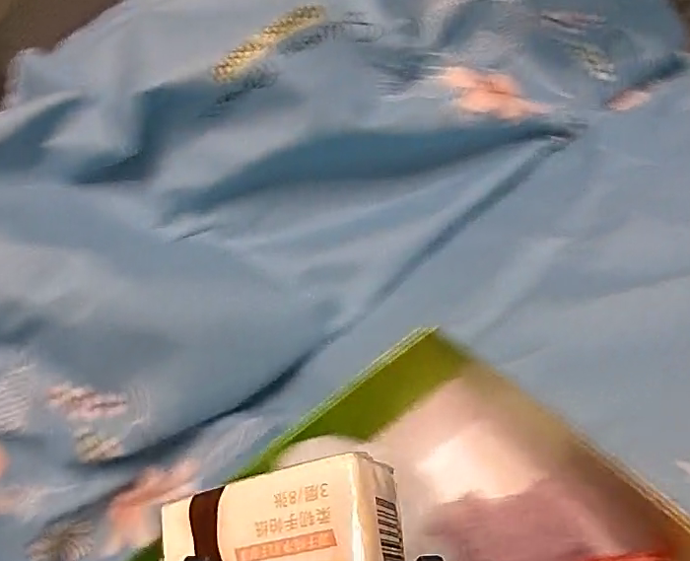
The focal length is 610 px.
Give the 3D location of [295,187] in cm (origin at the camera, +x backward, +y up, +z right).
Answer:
(-48.8, 7.5, -3.9)

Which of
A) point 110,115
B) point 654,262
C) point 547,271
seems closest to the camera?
point 654,262

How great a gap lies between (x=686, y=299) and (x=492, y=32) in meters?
0.32

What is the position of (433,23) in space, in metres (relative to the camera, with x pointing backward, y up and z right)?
(-0.499, 0.228, 0.077)

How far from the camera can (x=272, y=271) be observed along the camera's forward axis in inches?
19.02

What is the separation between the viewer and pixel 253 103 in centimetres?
44.8

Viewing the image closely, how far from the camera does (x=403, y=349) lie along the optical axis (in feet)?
0.95

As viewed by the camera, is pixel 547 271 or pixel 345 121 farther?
pixel 345 121

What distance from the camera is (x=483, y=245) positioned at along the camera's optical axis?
45.9cm

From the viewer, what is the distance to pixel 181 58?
0.45 meters

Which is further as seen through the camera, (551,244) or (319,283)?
(319,283)

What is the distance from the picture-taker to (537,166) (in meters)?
0.51

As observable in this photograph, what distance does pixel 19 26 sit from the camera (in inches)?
21.55

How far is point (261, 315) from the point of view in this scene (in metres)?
0.46

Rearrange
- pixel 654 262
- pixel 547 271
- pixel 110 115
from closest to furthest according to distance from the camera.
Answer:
1. pixel 654 262
2. pixel 547 271
3. pixel 110 115

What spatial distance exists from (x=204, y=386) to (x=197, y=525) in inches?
13.16

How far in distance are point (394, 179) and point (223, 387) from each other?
0.713ft

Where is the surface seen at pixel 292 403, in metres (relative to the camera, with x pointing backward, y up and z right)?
(-0.446, -0.091, -0.039)

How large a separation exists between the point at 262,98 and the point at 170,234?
13.5 cm

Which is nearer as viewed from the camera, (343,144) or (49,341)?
(49,341)

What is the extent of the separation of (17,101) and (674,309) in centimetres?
52.6

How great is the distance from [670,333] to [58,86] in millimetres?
474

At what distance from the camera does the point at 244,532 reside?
0.367ft
